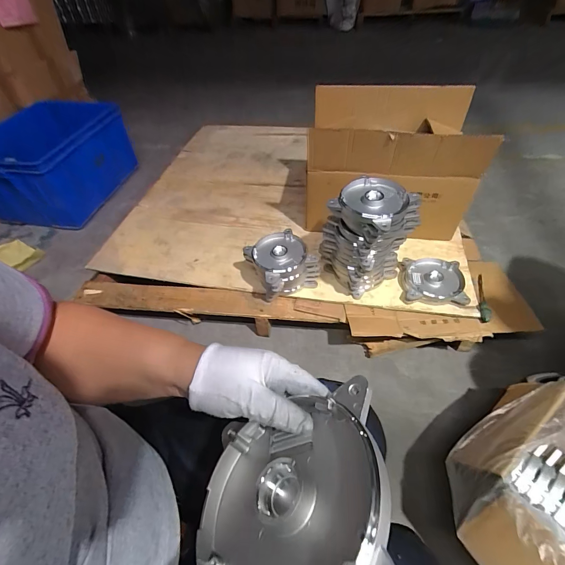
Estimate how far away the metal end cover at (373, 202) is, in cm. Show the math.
Edge pixels: (349, 228), (396, 182)
True size across the view: about 13.5 cm
Size in pixels = sqrt((396 - 349)^2 + (228 - 182)^2) = 66 px
Focal length: about 320 px
Depth = focal length * true size / size in pixels = 320 * 13.5 / 66 = 65.5 cm
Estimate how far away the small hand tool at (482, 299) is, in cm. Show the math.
Edge pixels: (480, 274), (487, 322)
True size across the view: about 11.8 cm
Size in pixels = sqrt((487 - 480)^2 + (322 - 274)^2) = 49 px
Depth = focal length * true size / size in pixels = 320 * 11.8 / 49 = 77.1 cm
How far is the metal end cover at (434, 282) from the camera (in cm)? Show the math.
Edge pixels: (398, 279), (465, 283)
True size across the view: about 16.7 cm
Size in pixels = sqrt((465 - 398)^2 + (283 - 279)^2) = 67 px
Depth = focal length * true size / size in pixels = 320 * 16.7 / 67 = 79.8 cm
